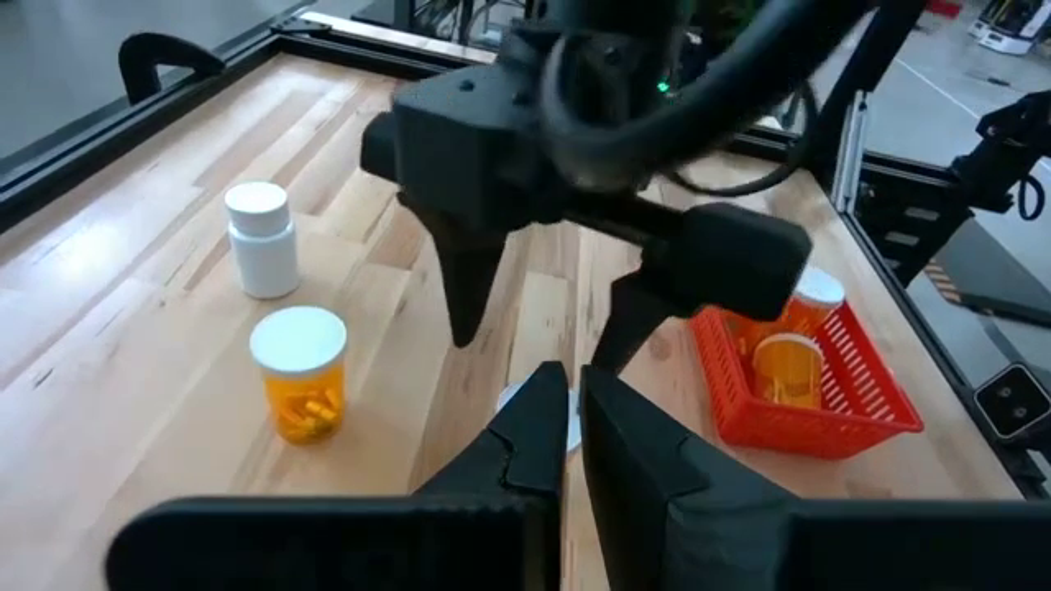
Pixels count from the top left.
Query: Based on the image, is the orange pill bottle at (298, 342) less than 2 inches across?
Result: yep
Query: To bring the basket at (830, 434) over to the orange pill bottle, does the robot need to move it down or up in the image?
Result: up
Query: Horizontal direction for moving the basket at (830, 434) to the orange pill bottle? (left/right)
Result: left
